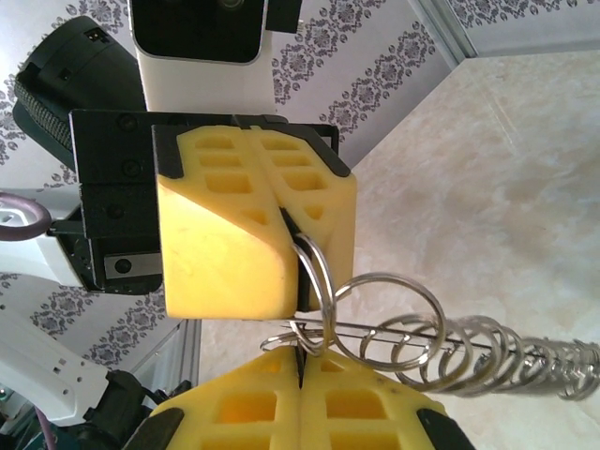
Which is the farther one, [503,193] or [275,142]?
[503,193]

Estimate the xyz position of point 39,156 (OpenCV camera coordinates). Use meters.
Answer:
(-0.453, -0.127, 0.634)

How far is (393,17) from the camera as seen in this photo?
0.667m

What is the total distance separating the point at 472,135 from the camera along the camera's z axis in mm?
497

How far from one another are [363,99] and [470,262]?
452 millimetres

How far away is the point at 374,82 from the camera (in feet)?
2.312

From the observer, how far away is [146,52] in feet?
0.386

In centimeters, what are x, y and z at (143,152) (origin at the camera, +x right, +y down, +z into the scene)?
(-5.3, -2.6, 12.5)

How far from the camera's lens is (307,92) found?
0.687 metres

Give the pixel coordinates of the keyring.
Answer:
(317, 272)

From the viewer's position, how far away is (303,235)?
0.239ft

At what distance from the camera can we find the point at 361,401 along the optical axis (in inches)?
2.82

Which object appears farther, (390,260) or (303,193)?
(390,260)

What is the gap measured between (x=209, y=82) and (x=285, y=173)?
0.060m

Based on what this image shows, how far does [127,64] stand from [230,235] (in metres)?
0.165

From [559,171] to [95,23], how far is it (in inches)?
15.82

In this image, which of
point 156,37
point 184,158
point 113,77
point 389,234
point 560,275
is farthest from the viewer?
point 389,234

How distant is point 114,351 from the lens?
801 millimetres
